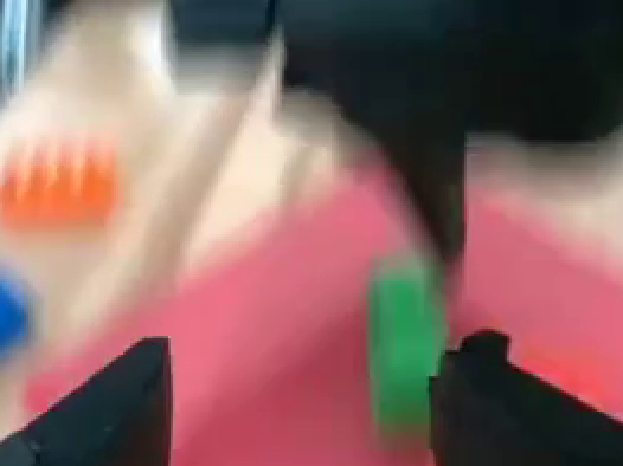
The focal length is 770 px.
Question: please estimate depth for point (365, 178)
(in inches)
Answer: approximately 12.1in

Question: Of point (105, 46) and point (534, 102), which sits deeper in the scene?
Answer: point (105, 46)

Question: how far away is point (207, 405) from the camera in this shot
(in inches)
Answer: approximately 12.4in

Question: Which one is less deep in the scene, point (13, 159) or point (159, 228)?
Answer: point (159, 228)

